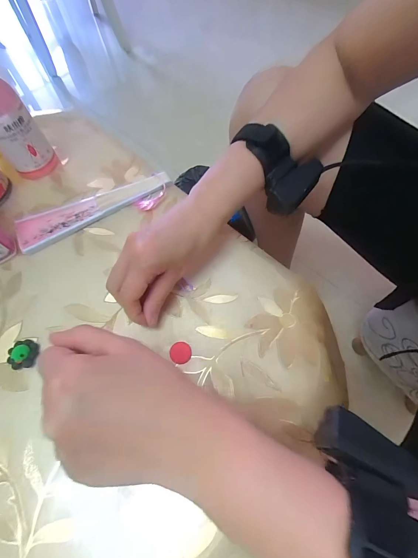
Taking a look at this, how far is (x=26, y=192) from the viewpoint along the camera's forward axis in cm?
40.4

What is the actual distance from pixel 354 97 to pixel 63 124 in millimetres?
408

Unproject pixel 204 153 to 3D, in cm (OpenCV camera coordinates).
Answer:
(-1.8, -47.9, 108.2)

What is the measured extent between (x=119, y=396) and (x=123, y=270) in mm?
132

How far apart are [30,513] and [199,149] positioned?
108.5cm

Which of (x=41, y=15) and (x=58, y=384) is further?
(x=41, y=15)

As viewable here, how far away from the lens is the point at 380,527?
145 mm

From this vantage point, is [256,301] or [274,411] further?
[256,301]

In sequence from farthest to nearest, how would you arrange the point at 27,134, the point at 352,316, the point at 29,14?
1. the point at 29,14
2. the point at 352,316
3. the point at 27,134

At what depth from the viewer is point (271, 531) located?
150 millimetres

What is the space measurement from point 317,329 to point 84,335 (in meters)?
0.230

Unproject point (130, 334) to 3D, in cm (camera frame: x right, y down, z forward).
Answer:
(-8.5, 6.1, 31.0)

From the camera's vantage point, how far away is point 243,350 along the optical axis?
0.298 m

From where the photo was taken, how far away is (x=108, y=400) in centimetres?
15.9

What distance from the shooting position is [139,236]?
0.262m

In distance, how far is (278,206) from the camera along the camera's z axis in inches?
12.61

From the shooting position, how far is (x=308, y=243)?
0.818 m

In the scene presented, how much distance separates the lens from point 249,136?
29.1 cm

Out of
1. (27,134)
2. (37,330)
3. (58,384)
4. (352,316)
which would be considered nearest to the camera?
(58,384)

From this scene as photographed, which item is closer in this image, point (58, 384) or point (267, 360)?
point (58, 384)

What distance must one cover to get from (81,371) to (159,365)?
0.046 meters

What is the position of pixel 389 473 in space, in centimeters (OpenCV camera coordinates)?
(11.1, 12.0, 17.5)
